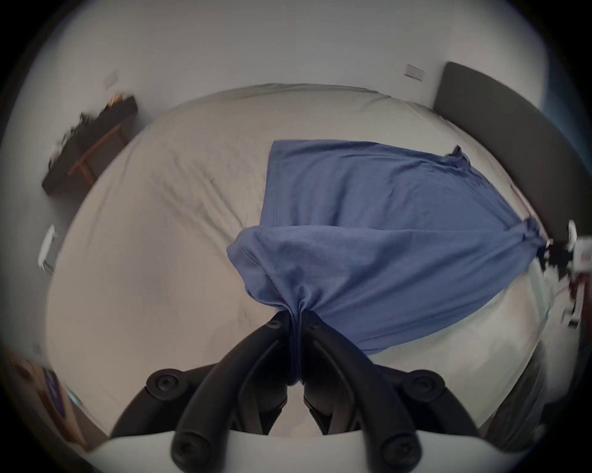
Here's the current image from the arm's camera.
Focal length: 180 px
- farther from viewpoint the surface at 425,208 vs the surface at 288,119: the surface at 288,119
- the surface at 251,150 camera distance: 13 inches
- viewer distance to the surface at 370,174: 11 inches
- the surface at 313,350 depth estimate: 3 inches
